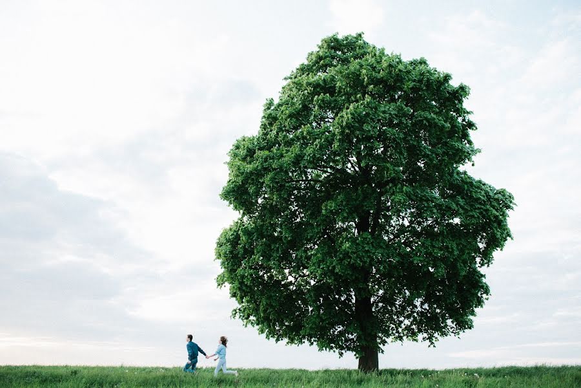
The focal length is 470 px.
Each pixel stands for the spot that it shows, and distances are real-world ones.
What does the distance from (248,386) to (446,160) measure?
12884 mm

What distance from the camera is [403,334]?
2333 cm

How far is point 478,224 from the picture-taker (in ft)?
71.6

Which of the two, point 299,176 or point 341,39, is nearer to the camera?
point 299,176

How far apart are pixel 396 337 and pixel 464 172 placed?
9030 millimetres

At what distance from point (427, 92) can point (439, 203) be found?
540 centimetres

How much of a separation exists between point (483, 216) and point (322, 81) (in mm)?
9904

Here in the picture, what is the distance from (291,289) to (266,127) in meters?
8.39

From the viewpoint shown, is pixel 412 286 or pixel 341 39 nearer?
pixel 412 286

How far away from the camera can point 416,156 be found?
21.6 m

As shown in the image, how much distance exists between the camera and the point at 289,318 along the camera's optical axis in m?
22.0

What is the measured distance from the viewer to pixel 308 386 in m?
16.0

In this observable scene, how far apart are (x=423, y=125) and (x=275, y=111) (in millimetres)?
7472

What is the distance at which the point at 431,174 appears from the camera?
22141 millimetres

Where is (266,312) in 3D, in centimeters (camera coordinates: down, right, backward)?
(560, -114, -2205)

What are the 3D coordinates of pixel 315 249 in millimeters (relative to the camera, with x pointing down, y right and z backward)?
(2444, 1088, -20422)

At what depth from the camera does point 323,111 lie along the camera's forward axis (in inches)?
887

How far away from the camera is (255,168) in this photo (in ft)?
69.8

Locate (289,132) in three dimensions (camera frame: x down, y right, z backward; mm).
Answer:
(-3003, -48, -22969)

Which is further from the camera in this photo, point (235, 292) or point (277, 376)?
point (235, 292)

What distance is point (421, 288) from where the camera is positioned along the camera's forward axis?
819 inches
